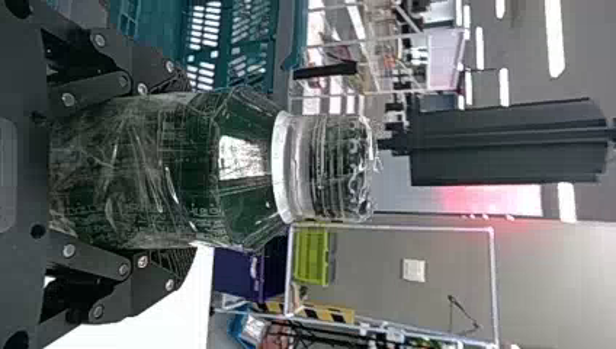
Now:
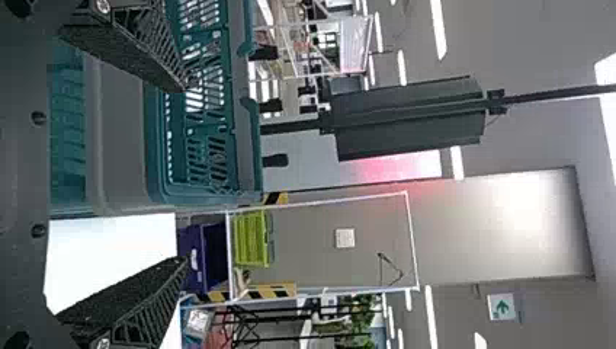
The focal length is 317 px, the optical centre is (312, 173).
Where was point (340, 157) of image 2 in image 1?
[414, 182]
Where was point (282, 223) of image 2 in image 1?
[346, 244]
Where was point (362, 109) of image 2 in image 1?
[446, 131]
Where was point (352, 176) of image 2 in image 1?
[430, 203]
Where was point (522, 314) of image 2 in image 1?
out of view
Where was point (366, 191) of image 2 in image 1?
[444, 222]
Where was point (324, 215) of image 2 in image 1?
[393, 242]
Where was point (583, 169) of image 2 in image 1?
out of view
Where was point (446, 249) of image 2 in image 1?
[540, 306]
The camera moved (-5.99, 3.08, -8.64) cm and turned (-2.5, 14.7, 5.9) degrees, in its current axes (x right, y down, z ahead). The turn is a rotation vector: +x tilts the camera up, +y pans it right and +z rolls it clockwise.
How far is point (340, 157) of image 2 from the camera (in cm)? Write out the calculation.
In image 1: (414, 182)
Lens distortion: small
Corrected for the turn = (414, 182) rotated by (2.5, -14.7, -5.9) degrees = (329, 162)
Shift in x = 329 - 340 = -11 px
Pixels from centre = 329 - 312 = 17 px
Depth = (focal length * move right - pixels from centre * move ahead) / shift = (317 * (-5.99) - 17 * (-8.64)) / (-11) = (-1898.83 - (-146.88)) / (-11) = -1751.95 / (-11) = 159.3 cm
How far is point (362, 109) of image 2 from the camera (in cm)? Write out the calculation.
In image 1: (446, 131)
Lens distortion: small
Corrected for the turn = (446, 131) rotated by (2.5, -14.7, -5.9) degrees = (353, 111)
Shift in x = 353 - 362 = -9 px, too small to triangulate
Depth by eye: about 147.9 cm
